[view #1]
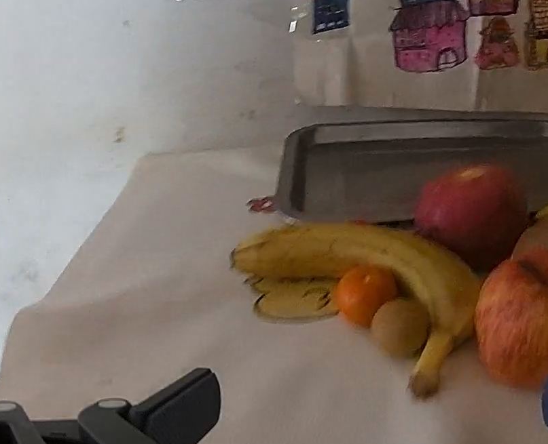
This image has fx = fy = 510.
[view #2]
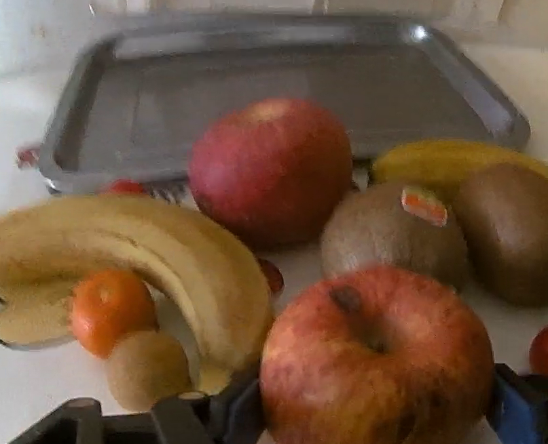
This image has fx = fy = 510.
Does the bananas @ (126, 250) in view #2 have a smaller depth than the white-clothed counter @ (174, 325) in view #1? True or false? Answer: true
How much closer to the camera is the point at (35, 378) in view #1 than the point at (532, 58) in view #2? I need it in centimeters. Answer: 17.3
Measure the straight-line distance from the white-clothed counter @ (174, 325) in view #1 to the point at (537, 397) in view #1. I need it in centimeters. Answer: 20.0
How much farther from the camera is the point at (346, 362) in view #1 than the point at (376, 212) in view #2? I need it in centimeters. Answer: 6.4
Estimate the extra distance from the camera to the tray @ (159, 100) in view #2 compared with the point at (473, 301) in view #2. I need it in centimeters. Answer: 14.5
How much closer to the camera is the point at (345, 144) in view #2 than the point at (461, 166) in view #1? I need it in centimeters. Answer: 23.1
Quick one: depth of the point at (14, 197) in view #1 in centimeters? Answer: 59.4
